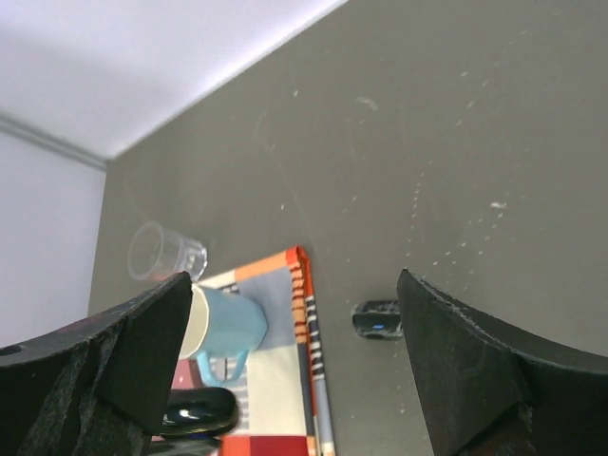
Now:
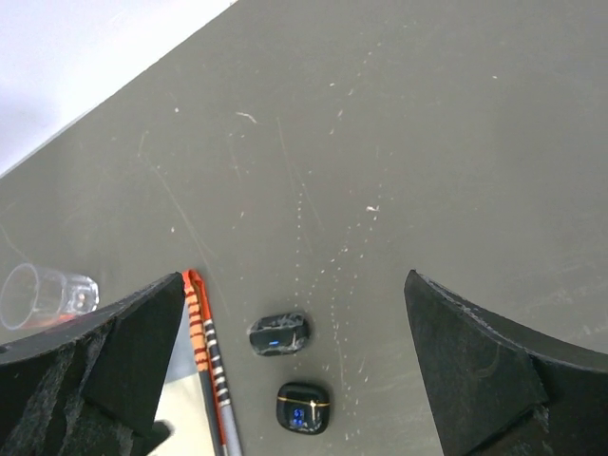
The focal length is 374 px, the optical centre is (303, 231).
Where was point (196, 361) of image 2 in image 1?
[295, 333]
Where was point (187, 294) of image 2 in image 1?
[292, 269]
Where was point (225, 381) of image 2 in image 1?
[321, 356]
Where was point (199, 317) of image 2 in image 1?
[302, 292]
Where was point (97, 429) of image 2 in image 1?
on the gripper
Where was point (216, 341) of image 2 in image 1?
[316, 317]
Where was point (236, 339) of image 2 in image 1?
[336, 318]
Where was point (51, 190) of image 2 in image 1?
[172, 161]
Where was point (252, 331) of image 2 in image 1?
[356, 312]
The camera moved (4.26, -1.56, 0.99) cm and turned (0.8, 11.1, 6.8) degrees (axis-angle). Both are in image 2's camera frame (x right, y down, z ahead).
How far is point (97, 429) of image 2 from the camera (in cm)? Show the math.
In image 1: it moves with the camera, so can't triangulate
Depth by eye: about 8.6 cm
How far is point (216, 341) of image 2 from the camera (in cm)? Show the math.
In image 1: (316, 317)
Lens distortion: small
Without the rotation = (316, 317) rotated by (-0.8, -11.1, -6.8) degrees = (254, 326)
Parallax in x = 254 - 216 = 38 px
Pixels from centre = 254 - 303 = -49 px
Depth = (focal length * move right - pixels from centre * move ahead) / parallax = (374 * 4.26 - (-49) * 0.99) / 38 = (1593.24 - (-48.51)) / 38 = 1641.75 / 38 = 43.2 cm
